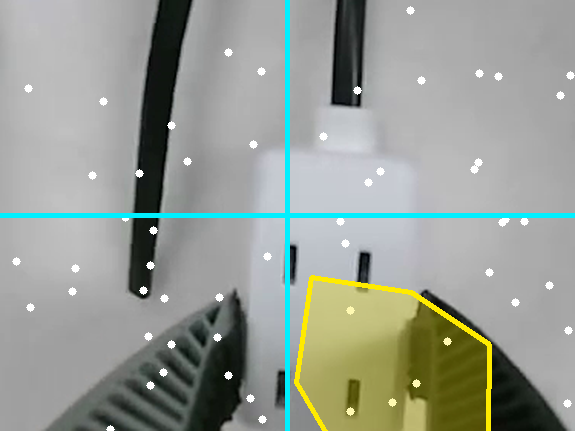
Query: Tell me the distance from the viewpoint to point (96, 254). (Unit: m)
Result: Looks like 0.138 m.
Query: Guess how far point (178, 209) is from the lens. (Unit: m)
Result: Approximately 0.135 m.
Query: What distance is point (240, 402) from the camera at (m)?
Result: Roughly 0.121 m.
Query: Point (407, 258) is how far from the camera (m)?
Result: Somewhere near 0.117 m.
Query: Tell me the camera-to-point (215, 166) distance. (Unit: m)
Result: About 0.131 m.
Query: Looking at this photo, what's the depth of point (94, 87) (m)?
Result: Its depth is about 0.123 m.
